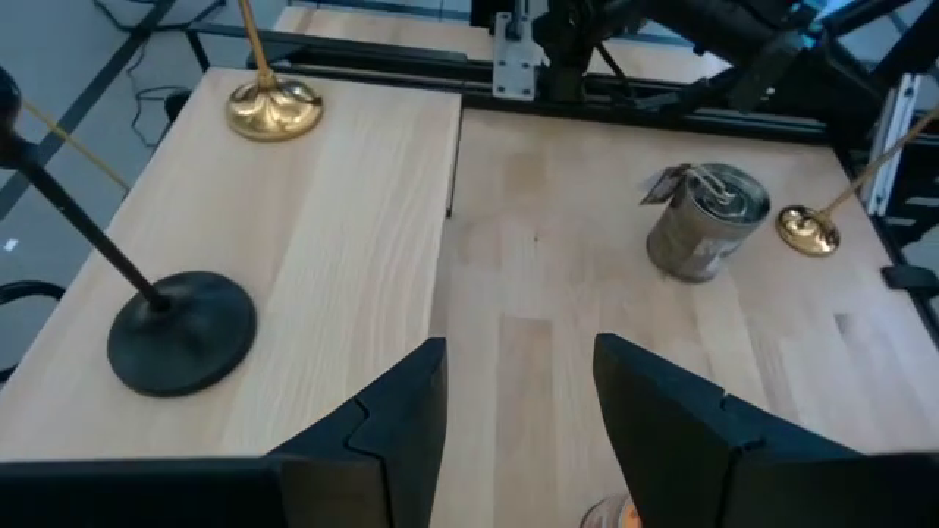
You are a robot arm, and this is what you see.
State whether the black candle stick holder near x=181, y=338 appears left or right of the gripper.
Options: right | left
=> left
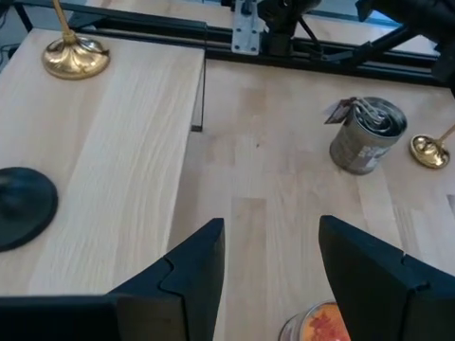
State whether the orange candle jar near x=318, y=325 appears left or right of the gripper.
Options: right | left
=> right
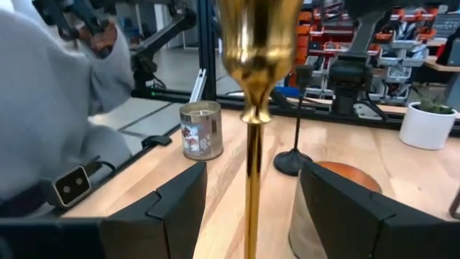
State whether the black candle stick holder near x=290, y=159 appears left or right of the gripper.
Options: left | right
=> right
